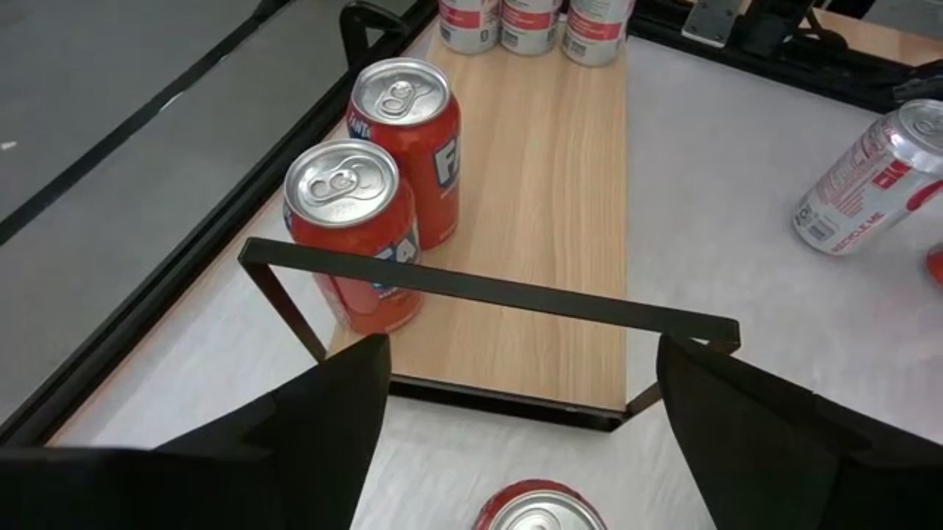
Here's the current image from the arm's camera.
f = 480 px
What's the approach-axis offset to the red can at (404, 117) from the fingertips in inches? Answer in JSON. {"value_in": 6.5}
How far is it, along the gripper's heading, from the fingertips to the pale can at (881, 181) in inches? Answer in JSON. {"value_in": 9.8}
The red can at (404, 117), left of the hand or right of it? Answer in JSON. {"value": "left"}
how much to nudge the hand left or right for the pale can at (881, 181)
Use inches. Answer in JSON. Positive means right. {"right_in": 11.2}
